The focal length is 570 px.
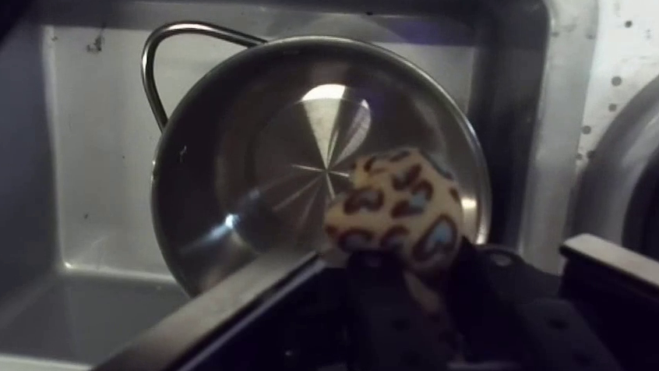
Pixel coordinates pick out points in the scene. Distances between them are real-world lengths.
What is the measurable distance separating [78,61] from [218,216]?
0.10 metres

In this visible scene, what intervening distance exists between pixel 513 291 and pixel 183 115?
0.15 metres

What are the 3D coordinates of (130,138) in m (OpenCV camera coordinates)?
(-0.097, -0.023, 0.275)

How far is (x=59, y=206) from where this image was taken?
0.954 feet

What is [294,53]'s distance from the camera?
0.21 metres

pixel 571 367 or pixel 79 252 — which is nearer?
pixel 571 367

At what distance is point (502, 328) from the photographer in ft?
0.34

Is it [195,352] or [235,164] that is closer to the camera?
[195,352]

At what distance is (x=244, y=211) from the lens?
0.830ft

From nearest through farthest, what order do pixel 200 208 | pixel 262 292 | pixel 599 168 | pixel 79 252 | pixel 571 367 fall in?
pixel 571 367 → pixel 262 292 → pixel 599 168 → pixel 200 208 → pixel 79 252

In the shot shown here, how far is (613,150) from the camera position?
0.20 m

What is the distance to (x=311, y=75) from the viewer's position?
23.1 centimetres

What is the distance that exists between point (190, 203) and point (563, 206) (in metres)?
0.14

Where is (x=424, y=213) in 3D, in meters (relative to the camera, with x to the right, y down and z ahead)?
(0.022, 0.007, 0.134)

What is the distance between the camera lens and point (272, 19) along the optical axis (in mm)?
252

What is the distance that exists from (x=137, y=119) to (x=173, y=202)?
0.198 ft

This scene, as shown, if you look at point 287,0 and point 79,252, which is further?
point 79,252

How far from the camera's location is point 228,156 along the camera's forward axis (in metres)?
0.24

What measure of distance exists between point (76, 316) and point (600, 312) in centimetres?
23.4

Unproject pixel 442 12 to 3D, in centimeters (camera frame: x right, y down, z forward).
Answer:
(4.8, -7.4, 24.4)

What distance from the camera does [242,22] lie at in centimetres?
25.2

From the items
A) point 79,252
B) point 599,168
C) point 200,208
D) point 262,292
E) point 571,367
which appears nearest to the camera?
point 571,367

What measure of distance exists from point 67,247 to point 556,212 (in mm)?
236
